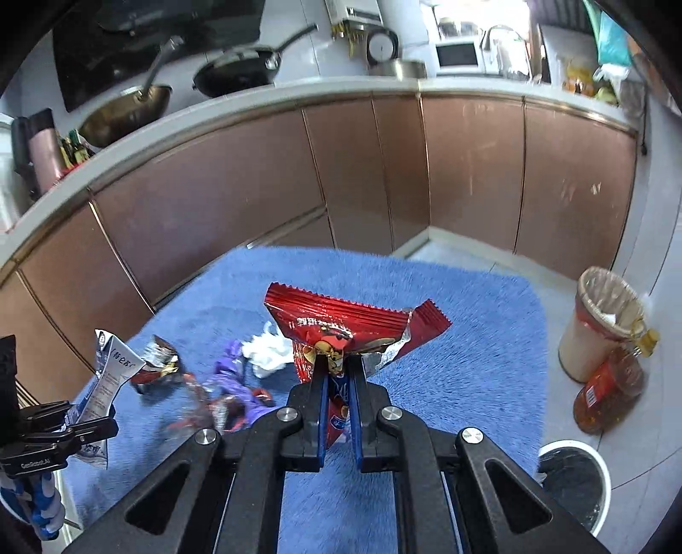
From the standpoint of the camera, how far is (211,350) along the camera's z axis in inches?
12.66

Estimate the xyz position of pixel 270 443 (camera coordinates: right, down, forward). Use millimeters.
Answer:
(-18, 40, 62)

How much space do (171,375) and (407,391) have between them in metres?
0.28

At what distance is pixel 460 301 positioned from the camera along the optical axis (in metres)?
0.29

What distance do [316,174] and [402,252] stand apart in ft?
1.93

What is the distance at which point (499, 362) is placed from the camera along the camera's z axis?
0.22m

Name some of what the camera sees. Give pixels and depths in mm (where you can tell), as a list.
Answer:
- oil bottle (609,388)
- lined bin (597,323)
- red snack bag (350,323): 109 mm
- towel (469,362): 231 mm

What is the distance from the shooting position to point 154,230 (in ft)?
1.53

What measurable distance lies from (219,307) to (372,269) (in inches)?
9.72

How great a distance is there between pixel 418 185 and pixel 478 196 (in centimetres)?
27.0

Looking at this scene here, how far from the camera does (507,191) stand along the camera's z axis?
801mm

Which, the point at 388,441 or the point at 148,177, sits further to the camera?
the point at 148,177

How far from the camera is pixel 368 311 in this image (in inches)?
4.42

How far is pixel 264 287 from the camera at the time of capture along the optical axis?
0.40 m

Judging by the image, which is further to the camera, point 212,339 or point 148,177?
point 148,177

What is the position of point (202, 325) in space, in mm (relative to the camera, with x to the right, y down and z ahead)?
(-208, 46, 365)

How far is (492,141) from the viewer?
726 millimetres

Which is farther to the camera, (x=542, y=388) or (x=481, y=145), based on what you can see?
(x=481, y=145)
